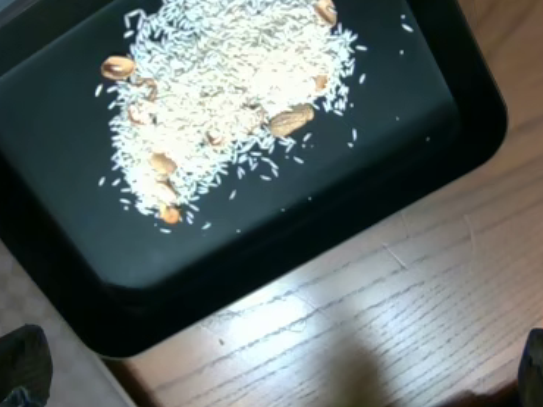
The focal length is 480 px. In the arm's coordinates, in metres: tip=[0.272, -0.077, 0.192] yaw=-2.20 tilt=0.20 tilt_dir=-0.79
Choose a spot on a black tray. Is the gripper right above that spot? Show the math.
Black tray: pixel (11, 116)
Where the gripper would land: (269, 176)
Gap right in the image ≈ -0.155 m
Gap up in the image ≈ 0.036 m
Image right, in the arm's axes = (cos(yaw), sin(yaw)) = (cos(-2.20), sin(-2.20)) = (-0.589, -0.808)
Image up, in the arm's axes = (-sin(yaw), cos(yaw)) = (0.808, -0.589)
Move = gap right * image right + gap up * image up = -0.155 * (-0.589, -0.808) + 0.036 * (0.808, -0.589) = (0.120, 0.104) m
New position = tip + move = (0.272, -0.077) + (0.120, 0.104) = (0.392, 0.027) m
Distance to move = sqrt(0.120^2 + 0.104^2) = 0.159 m
Lined up (within 0.02 m)? 0.159 >= 0.02, so no
